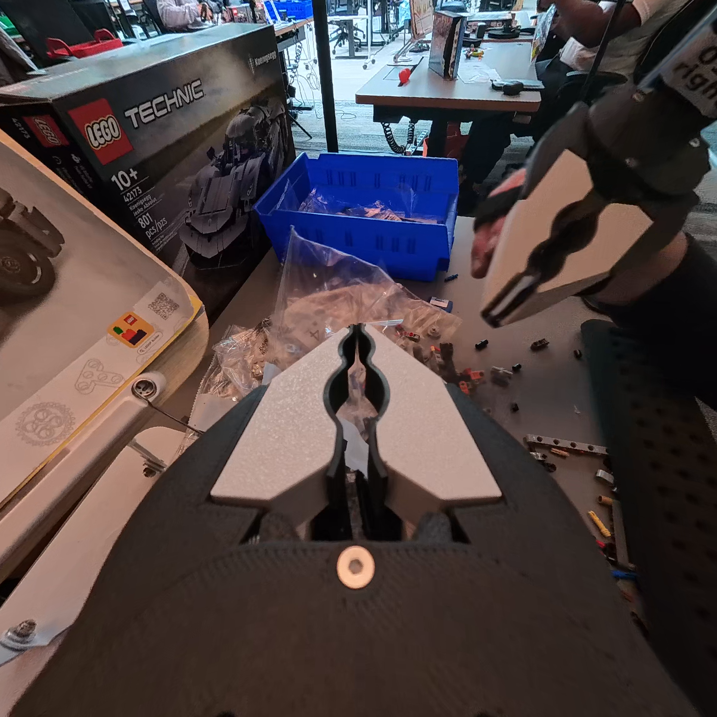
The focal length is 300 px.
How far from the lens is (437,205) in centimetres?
56.0

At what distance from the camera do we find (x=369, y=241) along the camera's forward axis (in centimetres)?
43.7

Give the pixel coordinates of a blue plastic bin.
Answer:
(360, 217)

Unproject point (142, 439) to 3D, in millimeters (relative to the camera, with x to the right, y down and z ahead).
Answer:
(-241, 90, 335)

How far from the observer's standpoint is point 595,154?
170 mm

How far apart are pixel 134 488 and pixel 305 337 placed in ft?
0.79

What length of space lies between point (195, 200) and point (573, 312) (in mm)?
515

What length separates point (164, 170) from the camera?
326 millimetres

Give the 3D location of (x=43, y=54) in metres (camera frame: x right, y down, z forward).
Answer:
(-2.006, -1.935, 1.913)

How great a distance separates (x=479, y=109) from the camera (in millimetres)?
1217

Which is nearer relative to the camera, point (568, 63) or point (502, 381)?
point (502, 381)

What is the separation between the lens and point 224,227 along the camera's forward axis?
432mm

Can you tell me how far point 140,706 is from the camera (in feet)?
0.12

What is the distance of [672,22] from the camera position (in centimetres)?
121.9

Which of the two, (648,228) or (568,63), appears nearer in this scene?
(648,228)

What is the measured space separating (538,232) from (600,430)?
0.27m

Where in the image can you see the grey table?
[543, 388]

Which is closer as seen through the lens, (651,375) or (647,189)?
(647,189)

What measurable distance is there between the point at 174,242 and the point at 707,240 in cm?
257.0

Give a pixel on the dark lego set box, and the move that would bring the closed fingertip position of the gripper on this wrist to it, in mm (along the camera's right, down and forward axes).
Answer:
(155, 136), offset (-209, -213, 157)
